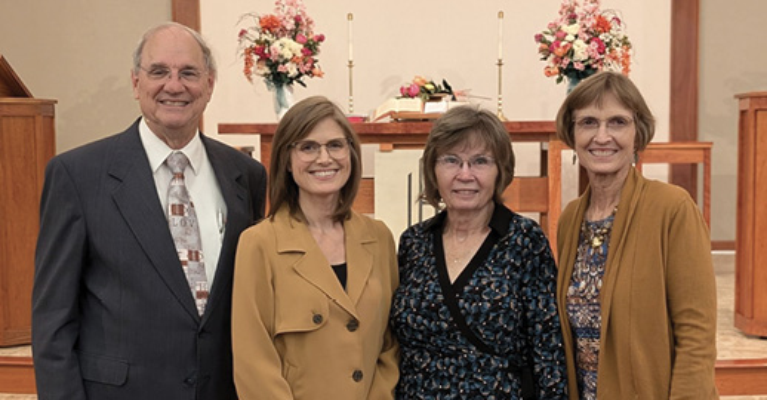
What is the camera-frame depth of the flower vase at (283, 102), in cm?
480.9
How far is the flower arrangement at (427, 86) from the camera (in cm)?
472.9
